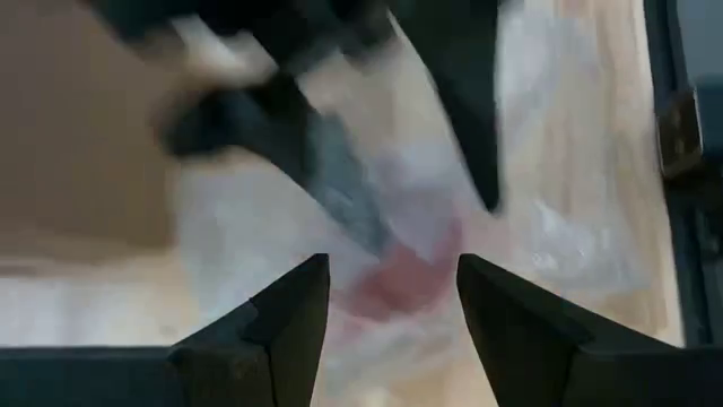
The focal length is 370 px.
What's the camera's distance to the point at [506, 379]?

7.9 centimetres.

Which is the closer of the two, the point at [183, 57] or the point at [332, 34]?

The point at [332, 34].

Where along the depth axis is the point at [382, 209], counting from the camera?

32.9 centimetres.

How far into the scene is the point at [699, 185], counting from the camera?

22.9 centimetres.

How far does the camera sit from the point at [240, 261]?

36.5 centimetres.

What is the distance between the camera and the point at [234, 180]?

39.4 centimetres.

